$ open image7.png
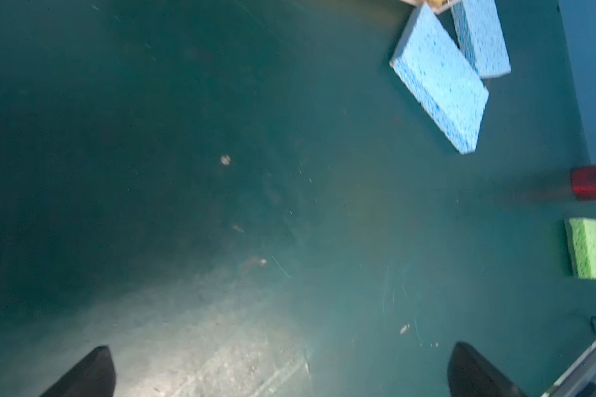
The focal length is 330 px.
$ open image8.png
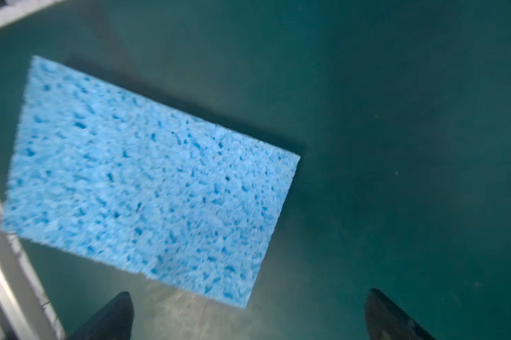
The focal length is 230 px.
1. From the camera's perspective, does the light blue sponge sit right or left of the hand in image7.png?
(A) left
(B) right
(B) right
